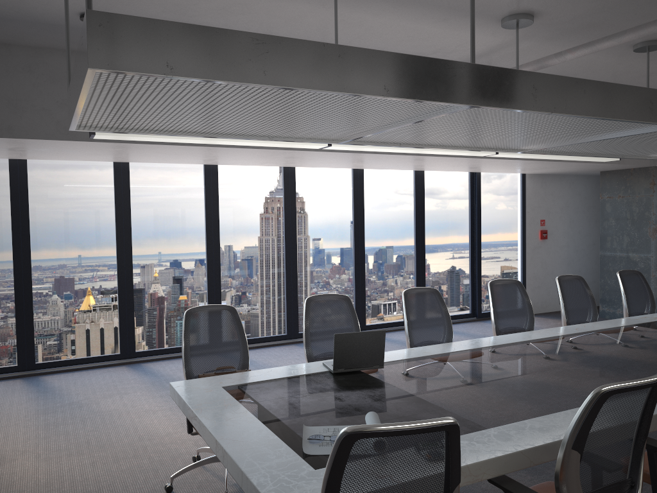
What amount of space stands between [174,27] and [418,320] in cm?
350

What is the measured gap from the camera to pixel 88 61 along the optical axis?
1.88 meters

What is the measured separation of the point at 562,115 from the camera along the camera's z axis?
2901 millimetres

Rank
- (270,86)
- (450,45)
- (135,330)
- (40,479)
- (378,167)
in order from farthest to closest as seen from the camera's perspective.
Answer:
(378,167)
(135,330)
(450,45)
(40,479)
(270,86)

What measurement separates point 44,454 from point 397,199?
621cm

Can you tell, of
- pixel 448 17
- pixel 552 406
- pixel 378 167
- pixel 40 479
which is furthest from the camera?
pixel 378 167

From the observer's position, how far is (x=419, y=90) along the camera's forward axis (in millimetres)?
2480

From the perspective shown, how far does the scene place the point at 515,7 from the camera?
4.27 metres

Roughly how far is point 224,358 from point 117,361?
369 centimetres

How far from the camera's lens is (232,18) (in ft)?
14.4

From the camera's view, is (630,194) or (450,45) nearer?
(450,45)

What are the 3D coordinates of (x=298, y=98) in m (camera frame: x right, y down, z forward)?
(-0.13, -0.65, 2.49)

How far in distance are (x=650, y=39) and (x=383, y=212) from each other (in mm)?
4568

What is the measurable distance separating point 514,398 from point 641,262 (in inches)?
284

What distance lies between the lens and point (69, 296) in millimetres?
6978

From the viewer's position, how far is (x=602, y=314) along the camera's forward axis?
991 centimetres

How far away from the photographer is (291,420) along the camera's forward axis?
9.67 ft

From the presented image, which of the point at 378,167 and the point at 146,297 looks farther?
the point at 378,167

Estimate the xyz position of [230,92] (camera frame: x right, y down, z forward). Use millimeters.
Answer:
(-407, -635, 2353)

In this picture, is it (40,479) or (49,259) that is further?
(49,259)

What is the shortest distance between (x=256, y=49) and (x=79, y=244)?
5.66 m

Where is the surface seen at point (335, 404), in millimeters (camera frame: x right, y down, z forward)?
(42, 886, 3201)

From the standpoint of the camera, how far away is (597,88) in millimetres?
2988
